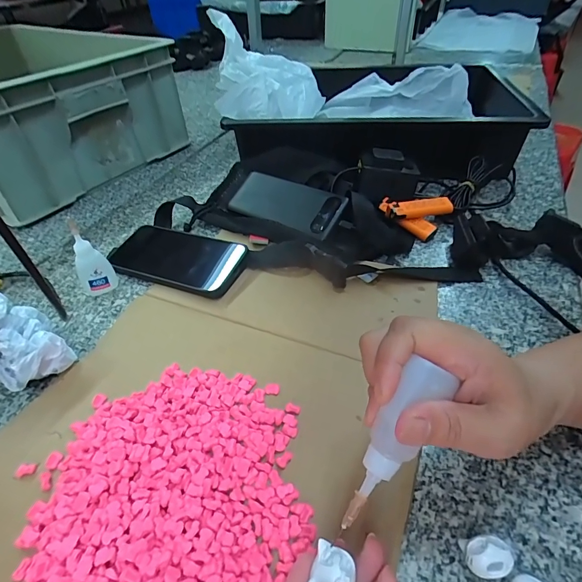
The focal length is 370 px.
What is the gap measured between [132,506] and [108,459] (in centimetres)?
3.6

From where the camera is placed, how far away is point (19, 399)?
32.8 cm

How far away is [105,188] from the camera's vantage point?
0.60 meters

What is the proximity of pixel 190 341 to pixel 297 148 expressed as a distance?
0.34 meters

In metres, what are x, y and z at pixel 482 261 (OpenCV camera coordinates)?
(0.215, -0.033, 0.420)

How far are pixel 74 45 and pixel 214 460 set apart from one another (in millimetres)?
882

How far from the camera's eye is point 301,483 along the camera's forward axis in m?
0.27

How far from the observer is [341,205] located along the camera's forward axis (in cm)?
46.2

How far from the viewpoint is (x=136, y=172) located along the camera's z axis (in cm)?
65.0

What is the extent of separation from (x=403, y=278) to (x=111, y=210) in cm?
43.2

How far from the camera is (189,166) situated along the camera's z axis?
65.4cm

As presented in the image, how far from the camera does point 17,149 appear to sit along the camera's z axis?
19.49 inches

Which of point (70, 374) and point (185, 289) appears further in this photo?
point (185, 289)

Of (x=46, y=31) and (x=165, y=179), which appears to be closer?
(x=165, y=179)

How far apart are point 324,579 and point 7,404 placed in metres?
0.30

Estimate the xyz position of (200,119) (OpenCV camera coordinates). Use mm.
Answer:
(-199, -377, 824)

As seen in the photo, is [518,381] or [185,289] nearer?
[518,381]

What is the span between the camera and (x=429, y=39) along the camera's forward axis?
1336mm

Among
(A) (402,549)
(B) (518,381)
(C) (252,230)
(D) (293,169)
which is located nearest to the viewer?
(B) (518,381)

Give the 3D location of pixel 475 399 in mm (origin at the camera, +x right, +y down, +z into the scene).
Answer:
(91, 53, 185)

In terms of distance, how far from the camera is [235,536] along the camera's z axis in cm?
22.9

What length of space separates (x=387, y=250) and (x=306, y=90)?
1.363 feet

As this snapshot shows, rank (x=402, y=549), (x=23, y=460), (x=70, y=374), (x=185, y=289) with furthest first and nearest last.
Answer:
(x=185, y=289) > (x=70, y=374) > (x=23, y=460) > (x=402, y=549)
